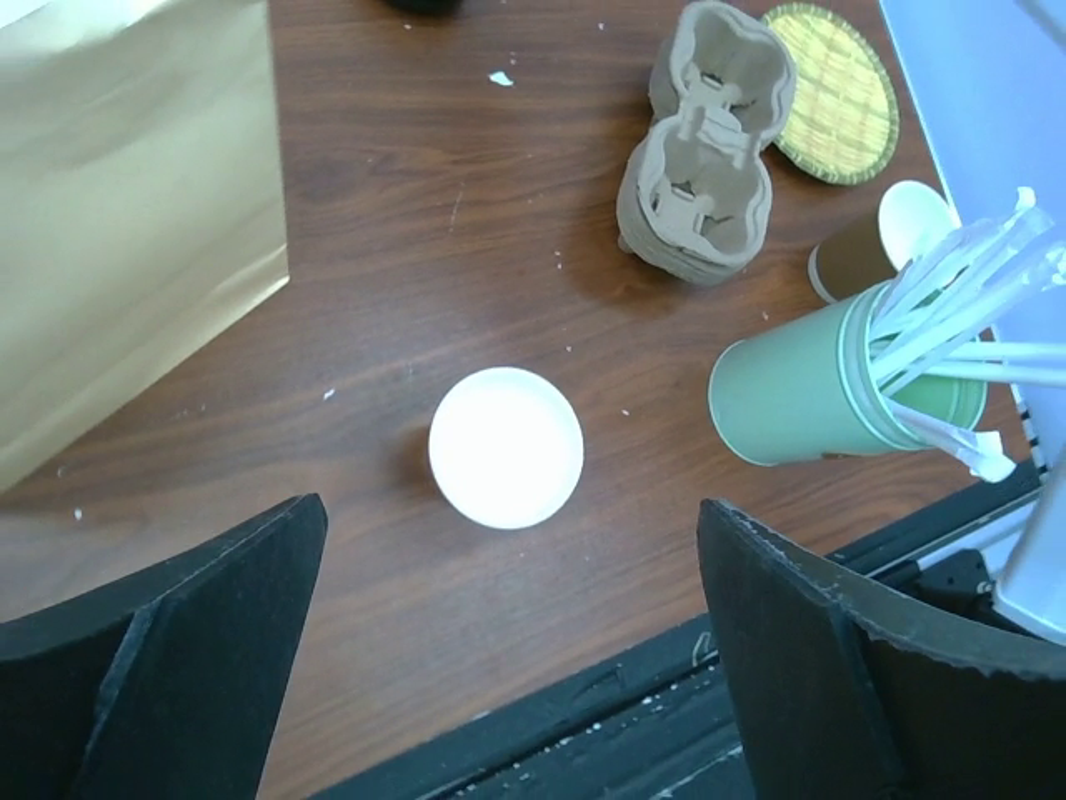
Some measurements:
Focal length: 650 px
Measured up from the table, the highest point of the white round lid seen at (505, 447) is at 95 mm.
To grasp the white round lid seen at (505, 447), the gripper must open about 88 mm.
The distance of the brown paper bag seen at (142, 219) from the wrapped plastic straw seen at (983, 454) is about 391 mm.
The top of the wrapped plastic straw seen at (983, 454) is 218 mm above the table.
